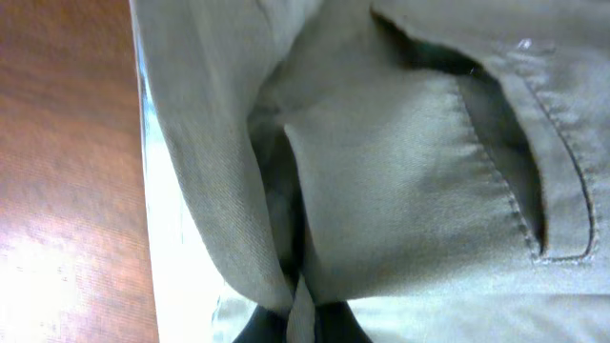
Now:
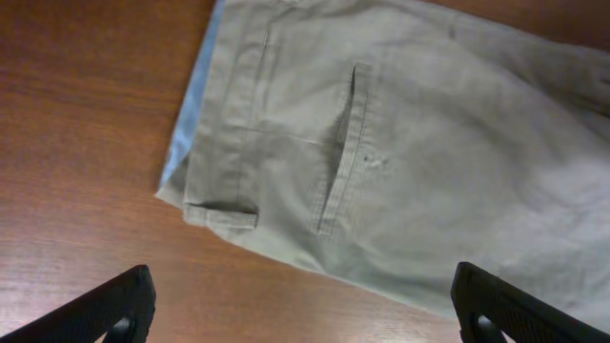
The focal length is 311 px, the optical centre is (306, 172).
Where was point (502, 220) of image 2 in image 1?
out of view
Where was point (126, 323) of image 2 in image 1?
on the gripper
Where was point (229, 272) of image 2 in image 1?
out of view
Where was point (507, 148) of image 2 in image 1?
out of view
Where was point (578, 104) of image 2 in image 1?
out of view
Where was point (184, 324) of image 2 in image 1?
out of view
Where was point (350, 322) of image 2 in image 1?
out of view
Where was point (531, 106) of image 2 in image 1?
out of view
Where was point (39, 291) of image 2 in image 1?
out of view
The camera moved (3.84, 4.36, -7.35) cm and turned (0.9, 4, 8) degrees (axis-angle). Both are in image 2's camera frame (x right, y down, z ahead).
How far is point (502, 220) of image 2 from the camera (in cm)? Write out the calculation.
Match in image 1: out of view, so can't triangulate
Depth by eye ≈ 28.6 cm
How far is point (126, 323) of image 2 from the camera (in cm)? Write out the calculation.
Match in image 1: it moves with the camera, so can't triangulate
Depth by eye ≈ 8.2 cm
